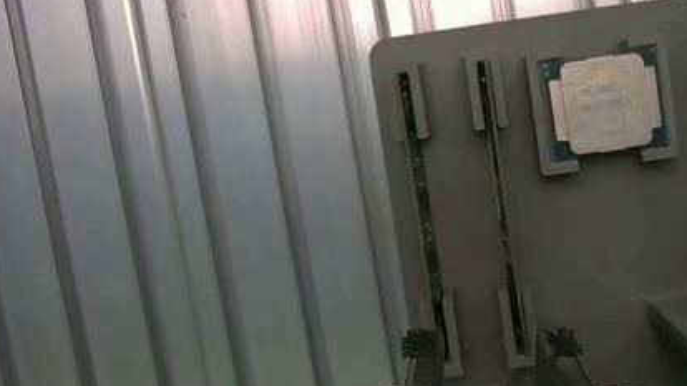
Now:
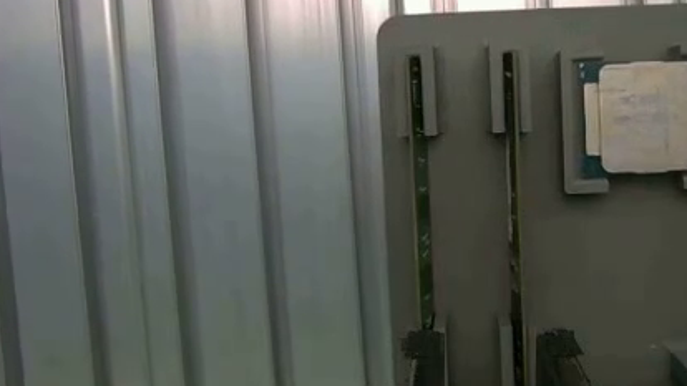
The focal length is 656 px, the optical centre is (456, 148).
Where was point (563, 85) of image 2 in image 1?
[531, 84]
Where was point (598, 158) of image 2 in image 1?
[567, 143]
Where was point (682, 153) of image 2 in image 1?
[638, 131]
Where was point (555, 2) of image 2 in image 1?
[518, 12]
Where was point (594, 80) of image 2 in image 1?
[557, 77]
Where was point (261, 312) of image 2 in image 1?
[294, 304]
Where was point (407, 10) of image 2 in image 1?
[392, 32]
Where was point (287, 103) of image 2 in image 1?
[298, 123]
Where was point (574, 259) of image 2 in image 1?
[557, 231]
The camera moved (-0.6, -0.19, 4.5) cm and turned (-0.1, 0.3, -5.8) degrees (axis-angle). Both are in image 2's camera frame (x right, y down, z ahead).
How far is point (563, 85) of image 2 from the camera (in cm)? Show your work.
In image 1: (531, 84)
Lens distortion: small
Without the rotation = (531, 84) rotated by (0.1, -0.3, 5.8) degrees = (534, 91)
Parallax in x = 534 - 563 = -29 px
Pixels from centre = 534 - 456 = 78 px
Depth = (focal length · move right - pixels from centre · move ahead) / parallax = (656 · (-0.6) - 78 · 4.5) / (-29) = (-393.6 - 351) / (-29) = -744.6 / (-29) = 25.7 cm
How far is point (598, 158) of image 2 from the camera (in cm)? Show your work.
In image 1: (567, 143)
Lens distortion: small
Without the rotation = (567, 143) rotated by (0.1, -0.3, 5.8) degrees = (563, 153)
Parallax in x = 563 - 598 = -35 px
Pixels from centre = 563 - 456 = 107 px
Depth = (focal length · move right - pixels from centre · move ahead) / parallax = (656 · (-0.6) - 107 · 4.5) / (-35) = (-393.6 - 481.5) / (-35) = -875.1 / (-35) = 25.0 cm
